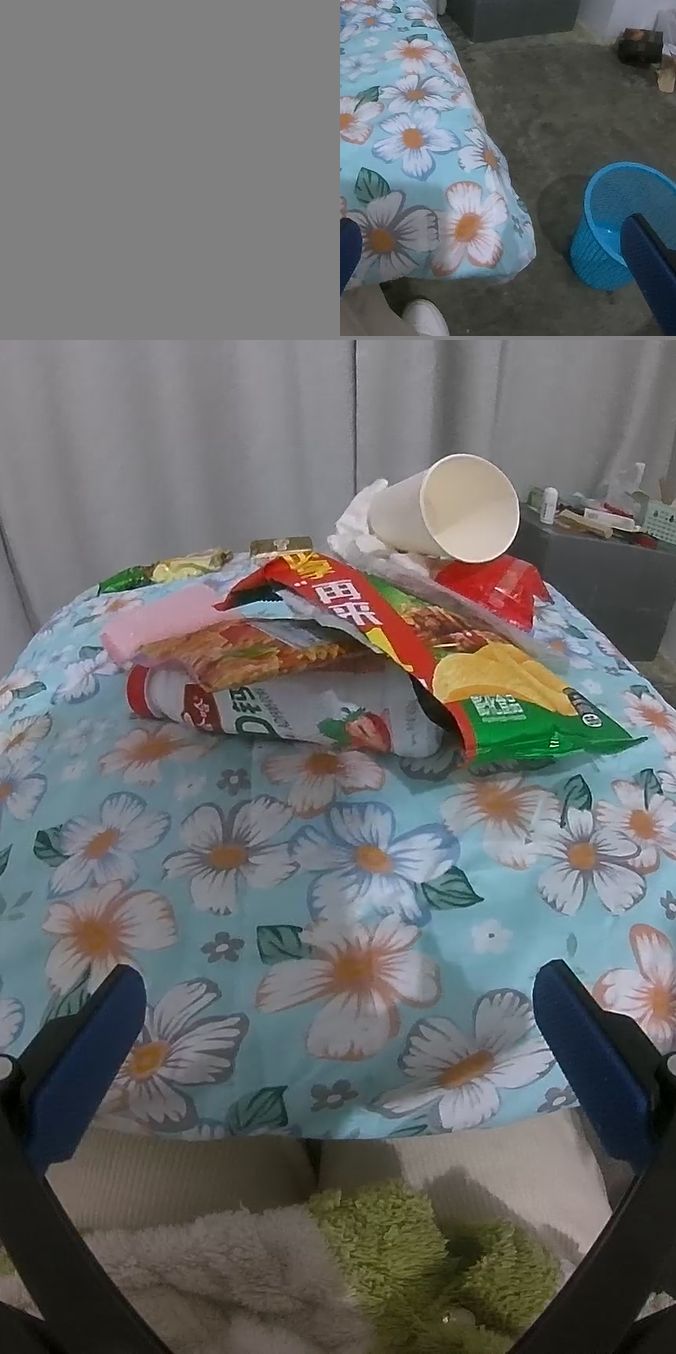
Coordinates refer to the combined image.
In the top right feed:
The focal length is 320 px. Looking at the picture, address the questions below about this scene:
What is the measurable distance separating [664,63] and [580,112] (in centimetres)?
57.6

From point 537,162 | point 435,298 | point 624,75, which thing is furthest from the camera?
point 624,75

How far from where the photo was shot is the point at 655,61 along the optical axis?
127.9 centimetres

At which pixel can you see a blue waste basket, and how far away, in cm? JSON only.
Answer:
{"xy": [601, 237], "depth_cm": 56.8}

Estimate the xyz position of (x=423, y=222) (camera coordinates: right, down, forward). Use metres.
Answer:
(-0.055, 0.037, 0.206)

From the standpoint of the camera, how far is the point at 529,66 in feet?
3.987

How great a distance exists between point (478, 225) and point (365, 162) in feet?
0.308

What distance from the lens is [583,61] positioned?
4.300 feet

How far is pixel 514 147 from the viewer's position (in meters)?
0.938

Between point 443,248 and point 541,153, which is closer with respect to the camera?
point 443,248

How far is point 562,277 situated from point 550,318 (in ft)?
0.349

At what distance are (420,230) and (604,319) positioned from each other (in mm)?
610

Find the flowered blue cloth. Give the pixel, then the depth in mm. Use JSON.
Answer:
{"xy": [367, 122], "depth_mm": 244}

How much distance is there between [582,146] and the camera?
3.208 feet

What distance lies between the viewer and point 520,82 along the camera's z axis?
1.139 m

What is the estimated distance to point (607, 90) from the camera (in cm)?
119.4

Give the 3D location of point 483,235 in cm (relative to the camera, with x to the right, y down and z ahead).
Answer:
(-1.7, 4.7, 22.0)

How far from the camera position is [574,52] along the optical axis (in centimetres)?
135.1

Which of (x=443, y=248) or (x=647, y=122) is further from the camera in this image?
(x=647, y=122)
